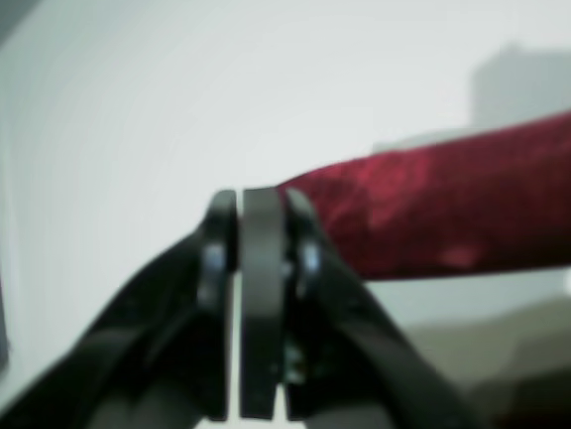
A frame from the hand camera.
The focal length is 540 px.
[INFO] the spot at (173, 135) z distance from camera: 33.7 centimetres
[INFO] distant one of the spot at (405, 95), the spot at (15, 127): the spot at (15, 127)
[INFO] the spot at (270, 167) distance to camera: 28.4 centimetres
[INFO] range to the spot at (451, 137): 22.5 centimetres
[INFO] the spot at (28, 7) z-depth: 48.0 centimetres
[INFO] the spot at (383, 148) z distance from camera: 24.3 centimetres
